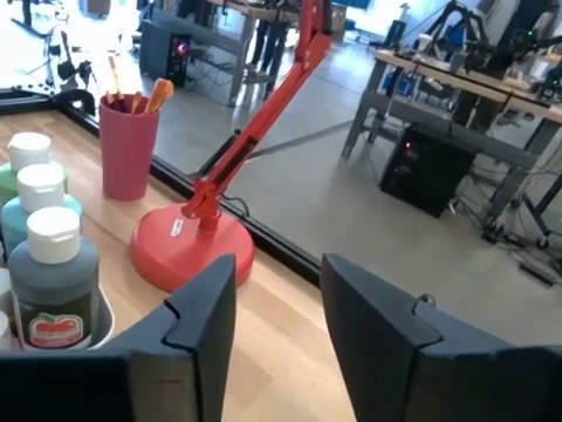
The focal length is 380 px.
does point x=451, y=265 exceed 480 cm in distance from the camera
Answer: nope
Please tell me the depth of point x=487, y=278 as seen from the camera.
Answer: 220 cm
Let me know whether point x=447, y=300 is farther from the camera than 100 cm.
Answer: yep
